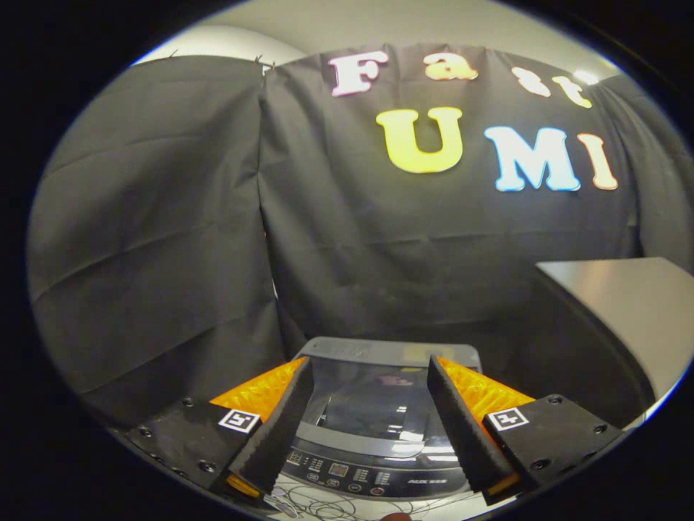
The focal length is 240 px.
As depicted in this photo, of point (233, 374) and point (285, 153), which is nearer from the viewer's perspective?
point (233, 374)

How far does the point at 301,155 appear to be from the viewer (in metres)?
0.784

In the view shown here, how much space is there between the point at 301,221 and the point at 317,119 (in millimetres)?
472

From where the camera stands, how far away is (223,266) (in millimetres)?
698

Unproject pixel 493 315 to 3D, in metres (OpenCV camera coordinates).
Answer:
(0.567, 0.243, 0.774)

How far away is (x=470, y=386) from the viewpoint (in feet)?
0.303

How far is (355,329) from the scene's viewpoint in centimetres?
88.7

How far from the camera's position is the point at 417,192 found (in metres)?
0.787

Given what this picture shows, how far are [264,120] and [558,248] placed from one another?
1.302m

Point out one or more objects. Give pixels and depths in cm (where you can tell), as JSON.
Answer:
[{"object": "washing machine", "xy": [374, 412]}, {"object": "control panel", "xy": [353, 474]}, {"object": "little square marker", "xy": [238, 421], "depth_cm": 6.2}, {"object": "grey worktop", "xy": [629, 311]}]

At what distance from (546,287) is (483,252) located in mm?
566

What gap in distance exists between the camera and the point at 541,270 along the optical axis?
0.845 feet

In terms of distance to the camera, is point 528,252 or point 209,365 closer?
point 209,365

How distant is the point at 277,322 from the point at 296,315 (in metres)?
0.084

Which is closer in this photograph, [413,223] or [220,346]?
[220,346]

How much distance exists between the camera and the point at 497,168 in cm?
67.1

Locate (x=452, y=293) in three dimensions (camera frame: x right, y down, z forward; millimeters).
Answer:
(390, 140, 813)

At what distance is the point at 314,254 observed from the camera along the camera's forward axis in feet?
2.795
